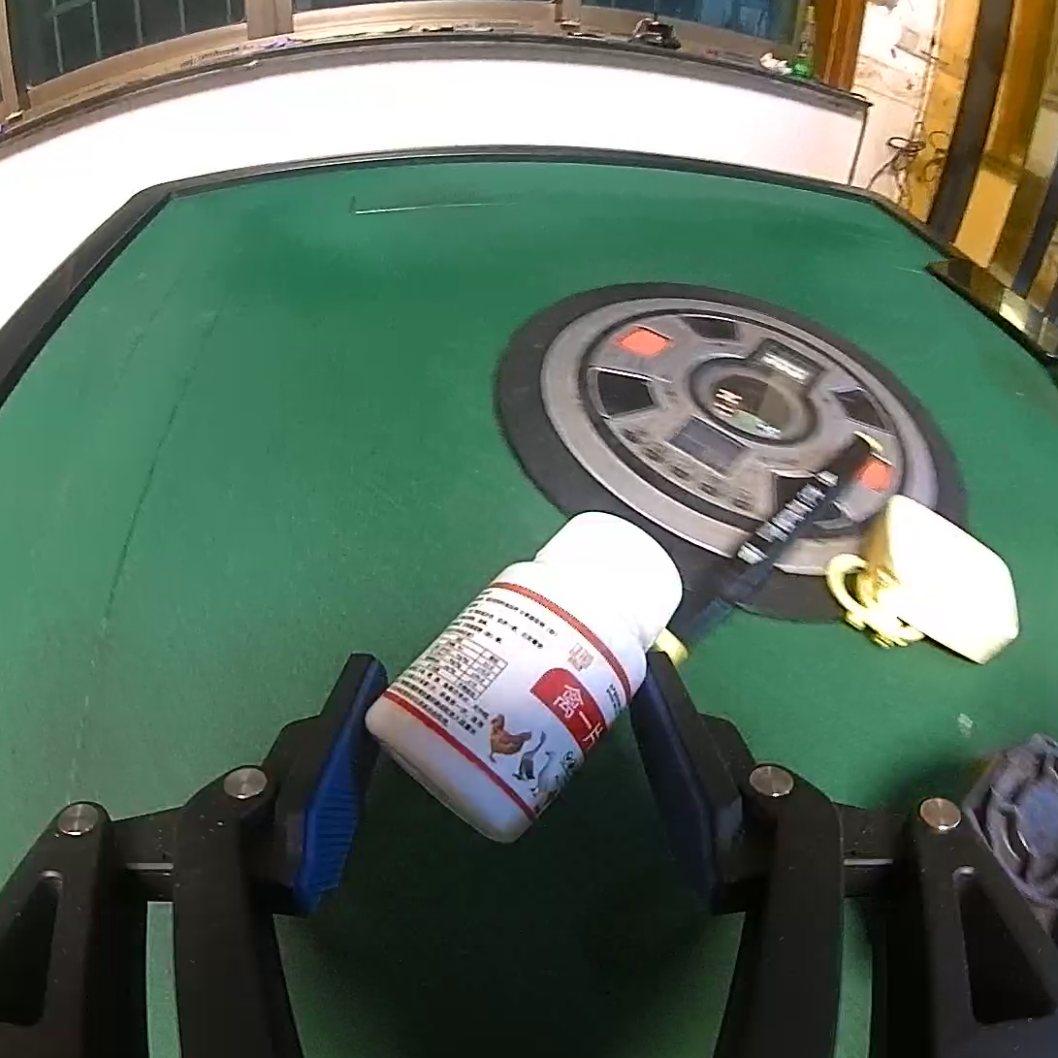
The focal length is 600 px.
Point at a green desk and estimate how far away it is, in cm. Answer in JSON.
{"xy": [245, 457], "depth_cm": 21.7}
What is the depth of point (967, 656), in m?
0.157
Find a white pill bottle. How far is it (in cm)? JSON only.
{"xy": [531, 685], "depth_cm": 9.1}
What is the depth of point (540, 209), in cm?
40.6
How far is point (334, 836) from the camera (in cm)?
7.7
